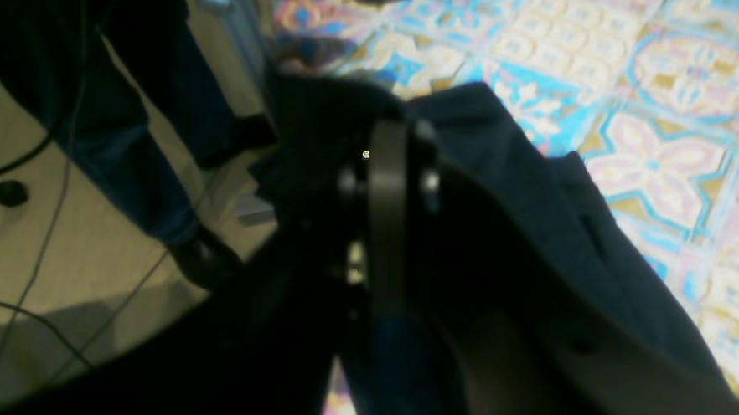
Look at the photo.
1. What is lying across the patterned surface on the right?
A dark piece of fabric
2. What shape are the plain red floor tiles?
The floor is beige, not red.
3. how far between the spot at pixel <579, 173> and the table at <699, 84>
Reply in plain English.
The straight-line distance between the spot at pixel <579, 173> and the table at <699, 84> is 123 mm.
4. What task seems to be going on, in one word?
Folding
